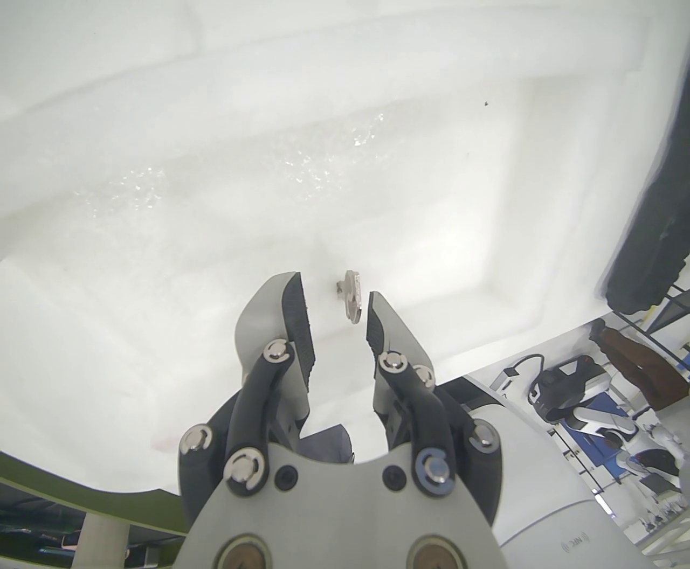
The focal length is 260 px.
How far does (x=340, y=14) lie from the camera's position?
88 millimetres

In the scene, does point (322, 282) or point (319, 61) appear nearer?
point (319, 61)

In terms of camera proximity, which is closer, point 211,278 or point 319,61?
point 319,61

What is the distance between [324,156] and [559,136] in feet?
0.457

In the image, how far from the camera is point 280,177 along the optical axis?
0.116m

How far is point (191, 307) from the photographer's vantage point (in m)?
0.141

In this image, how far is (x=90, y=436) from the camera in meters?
0.188

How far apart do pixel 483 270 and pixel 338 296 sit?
11.3 cm

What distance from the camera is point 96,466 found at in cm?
21.4

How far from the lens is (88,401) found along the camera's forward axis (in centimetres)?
16.6

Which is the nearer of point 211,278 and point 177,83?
point 177,83

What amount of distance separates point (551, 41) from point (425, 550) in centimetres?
19.9

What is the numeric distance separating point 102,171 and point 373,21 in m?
0.120

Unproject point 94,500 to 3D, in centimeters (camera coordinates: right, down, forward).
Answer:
(-31.0, 25.9, 28.9)

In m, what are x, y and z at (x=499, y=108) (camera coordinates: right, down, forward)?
(0.079, -0.093, 0.122)

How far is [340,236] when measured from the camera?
142mm

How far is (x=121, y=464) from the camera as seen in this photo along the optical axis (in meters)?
0.222
